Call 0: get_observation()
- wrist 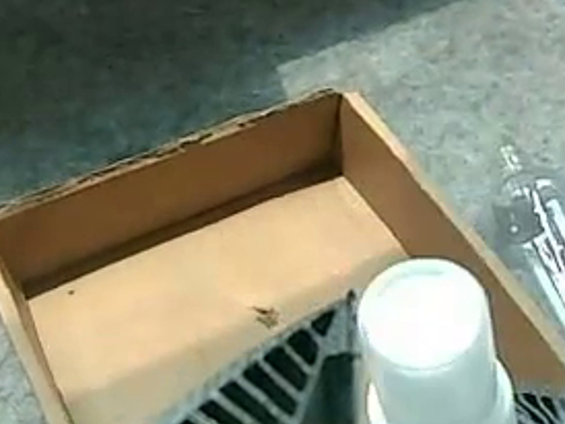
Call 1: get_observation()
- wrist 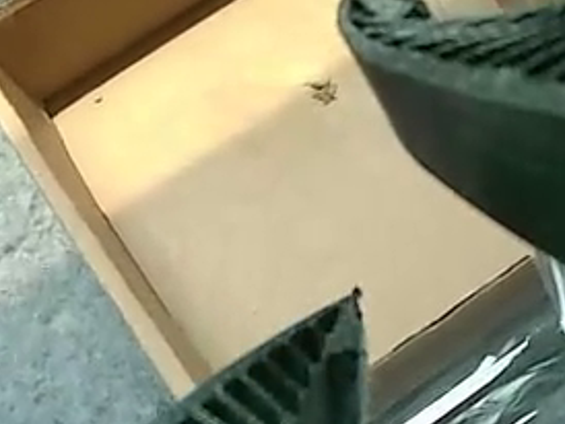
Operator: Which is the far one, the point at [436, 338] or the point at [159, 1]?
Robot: the point at [159, 1]
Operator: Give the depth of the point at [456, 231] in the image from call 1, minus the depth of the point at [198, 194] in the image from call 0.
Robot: -118 mm
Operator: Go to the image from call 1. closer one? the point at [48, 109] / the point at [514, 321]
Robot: the point at [514, 321]
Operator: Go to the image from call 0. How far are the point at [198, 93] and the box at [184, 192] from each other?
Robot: around 74 mm
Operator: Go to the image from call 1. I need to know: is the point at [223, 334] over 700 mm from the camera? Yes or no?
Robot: no
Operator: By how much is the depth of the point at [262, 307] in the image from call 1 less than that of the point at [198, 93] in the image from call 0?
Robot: 170 mm
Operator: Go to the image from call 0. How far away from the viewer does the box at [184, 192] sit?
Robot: around 376 mm
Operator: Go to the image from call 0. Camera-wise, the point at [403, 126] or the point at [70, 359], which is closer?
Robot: the point at [70, 359]
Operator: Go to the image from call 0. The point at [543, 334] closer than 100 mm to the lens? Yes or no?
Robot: no
